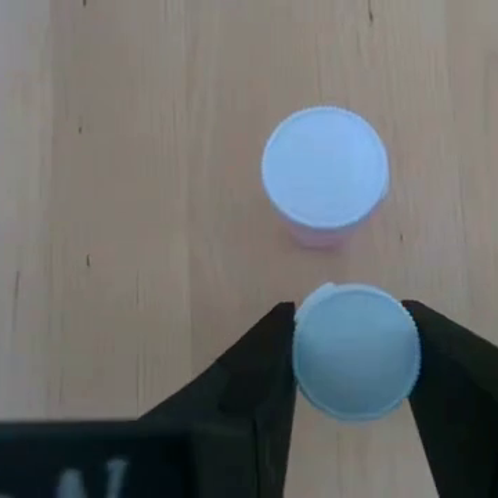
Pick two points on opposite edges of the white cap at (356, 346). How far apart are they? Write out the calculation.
True size ≈ 2.6 cm
Edge pixels: (356, 284), (356, 419)
Apparent size = 419 - 284 = 135 px
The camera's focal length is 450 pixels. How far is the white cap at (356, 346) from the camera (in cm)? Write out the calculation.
Depth = focal length · true size / apparent size = 450 · 2.6 / 135 = 8.7 cm
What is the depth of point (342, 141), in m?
0.09
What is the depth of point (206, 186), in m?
0.15
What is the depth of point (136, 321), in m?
0.15
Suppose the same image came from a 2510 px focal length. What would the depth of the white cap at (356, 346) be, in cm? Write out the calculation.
Depth = focal length · true size / apparent size = 2510 · 2.6 / 135 = 48.3 cm
